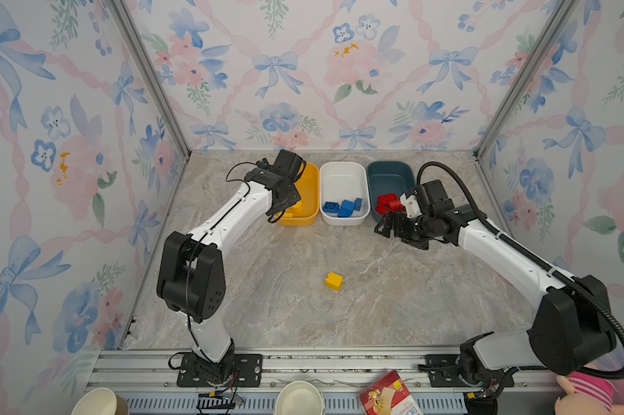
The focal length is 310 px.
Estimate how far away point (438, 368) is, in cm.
75.6
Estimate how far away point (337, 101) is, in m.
1.095
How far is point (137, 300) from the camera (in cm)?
91.2
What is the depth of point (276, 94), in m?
1.062
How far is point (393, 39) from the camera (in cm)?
93.0
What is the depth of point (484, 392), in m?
0.726
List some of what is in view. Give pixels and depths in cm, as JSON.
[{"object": "dark teal plastic bin", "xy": [384, 177], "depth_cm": 114.6}, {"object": "white plastic bin", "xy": [340, 180], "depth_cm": 113.1}, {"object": "blue lego brick", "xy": [346, 210], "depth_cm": 102.9}, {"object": "red snack box", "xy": [390, 395], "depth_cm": 69.0}, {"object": "paper cup", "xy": [100, 400], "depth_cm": 64.8}, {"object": "aluminium rail frame", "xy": [167, 381], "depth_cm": 73.9}]
